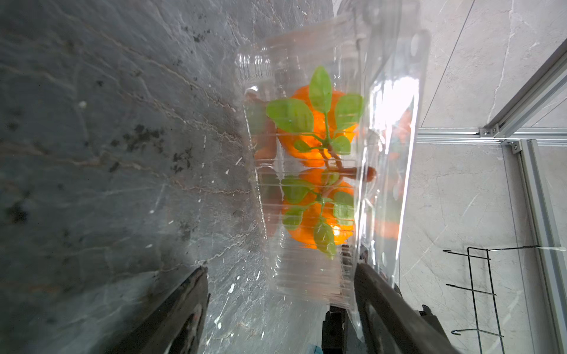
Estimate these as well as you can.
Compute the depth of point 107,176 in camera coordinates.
about 67mm
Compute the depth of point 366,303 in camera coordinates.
about 86mm
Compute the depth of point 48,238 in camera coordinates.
about 55mm
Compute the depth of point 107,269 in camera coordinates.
about 68mm
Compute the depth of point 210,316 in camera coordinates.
about 117mm
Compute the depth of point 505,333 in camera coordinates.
about 439mm
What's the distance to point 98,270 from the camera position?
about 66mm
